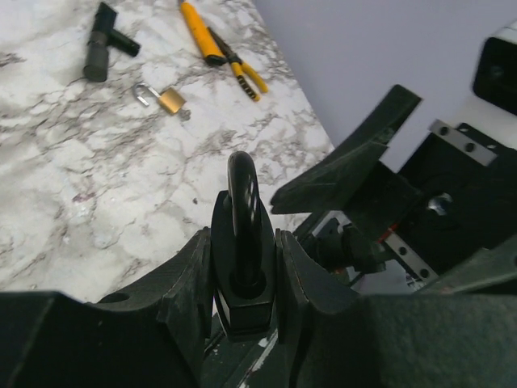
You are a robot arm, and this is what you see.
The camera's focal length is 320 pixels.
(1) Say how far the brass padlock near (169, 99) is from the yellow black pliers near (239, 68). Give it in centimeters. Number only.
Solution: 19.6
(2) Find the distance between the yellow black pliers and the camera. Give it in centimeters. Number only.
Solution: 60.4
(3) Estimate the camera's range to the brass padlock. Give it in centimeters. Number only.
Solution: 46.6
